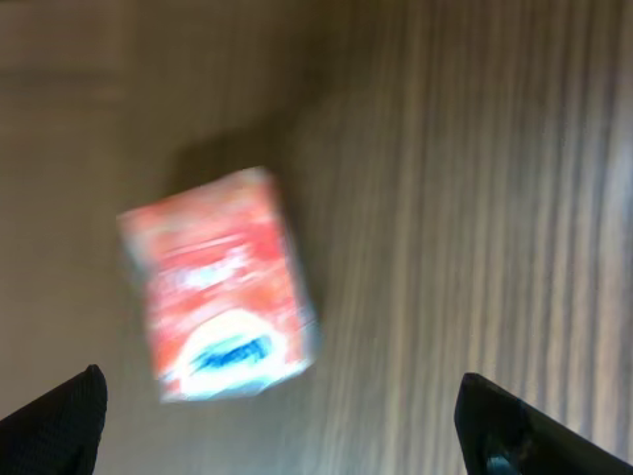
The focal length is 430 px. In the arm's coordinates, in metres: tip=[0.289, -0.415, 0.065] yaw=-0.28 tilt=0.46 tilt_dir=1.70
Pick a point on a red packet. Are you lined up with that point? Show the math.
Red packet: pixel (230, 316)
Where the gripper would land: (318, 324)
Offset right in the image ≈ -0.028 m
Offset up in the image ≈ 0.007 m
Image right, in the arm's axes = (cos(yaw), sin(yaw)) = (cos(-0.28), sin(-0.28)) = (0.961, -0.276)
Image up, in the arm's axes = (-sin(yaw), cos(yaw)) = (0.276, 0.961)
Move = offset right × image right + offset up × image up = -0.028 × (0.961, -0.276) + 0.007 × (0.276, 0.961) = (-0.025, 0.014) m
Target = tip + move = (0.289, -0.415) + (-0.025, 0.014) = (0.264, -0.401) m
Distance to move = √((-0.025)² + 0.014²) = 0.029 m
Lined up (within 0.02 m)? 0.029 ≥ 0.02, so no
